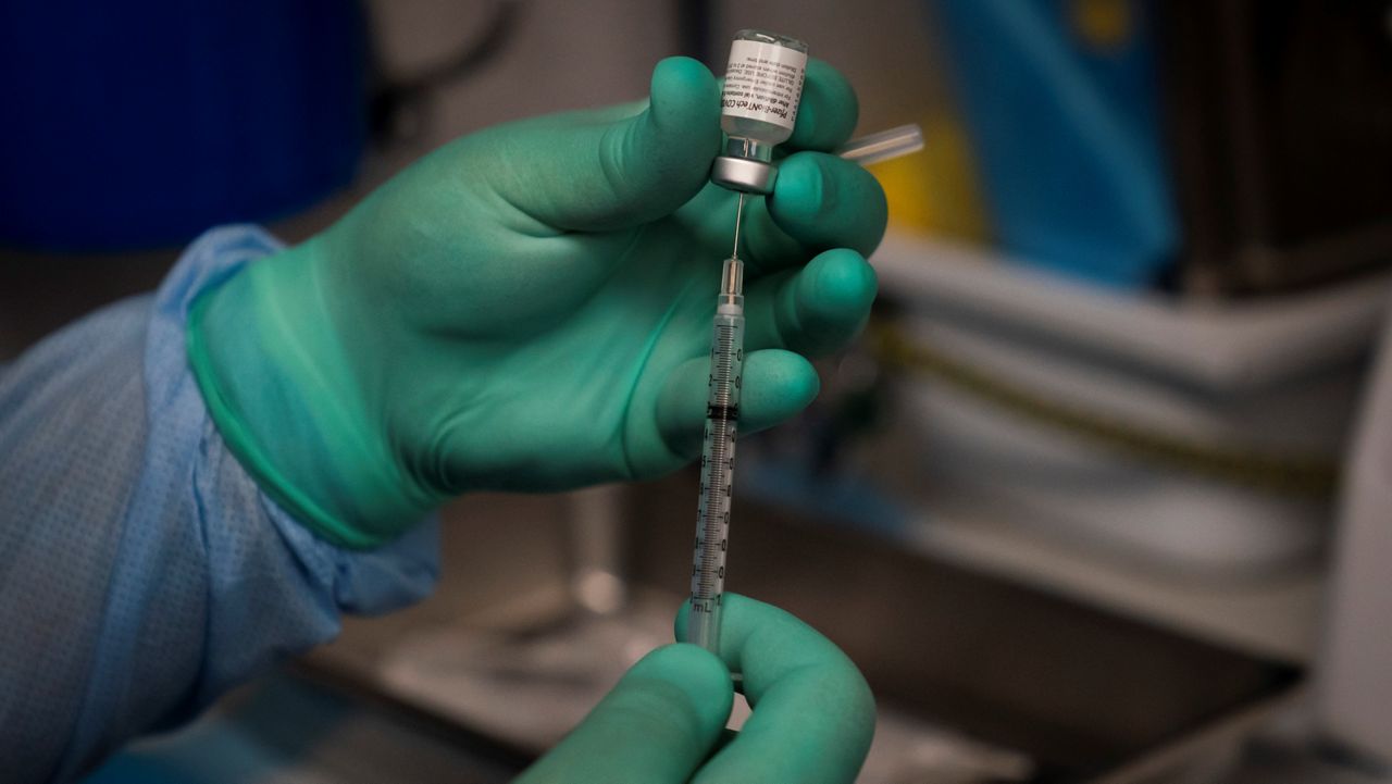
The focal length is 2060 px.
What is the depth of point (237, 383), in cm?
49.6
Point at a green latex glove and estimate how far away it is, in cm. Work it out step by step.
Pixel: (533, 309)
Edges: (216, 421), (879, 187)
Span in pixels = √((879 − 216)² + (421 − 187)²) = 703 px
Physical span ≈ 16.6 cm
Depth = focal length × physical span / span in pixels = 2060 × 16.6 / 703 = 48.6 cm
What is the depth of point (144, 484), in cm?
48.7
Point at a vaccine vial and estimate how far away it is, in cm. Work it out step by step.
Pixel: (757, 108)
Edges: (741, 191), (774, 34)
Span in pixels = √((774 − 741)² + (191 − 34)²) = 160 px
Physical span ≈ 3.3 cm
Depth = focal length × physical span / span in pixels = 2060 × 3.3 / 160 = 42.5 cm
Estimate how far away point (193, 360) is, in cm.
50.0
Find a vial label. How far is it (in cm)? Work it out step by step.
Pixel: (763, 83)
Edges: (755, 40), (774, 124)
Span in pixels = √((774 − 755)² + (124 − 40)²) = 86 px
Physical span ≈ 1.7 cm
Depth = focal length × physical span / span in pixels = 2060 × 1.7 / 86 = 40.7 cm
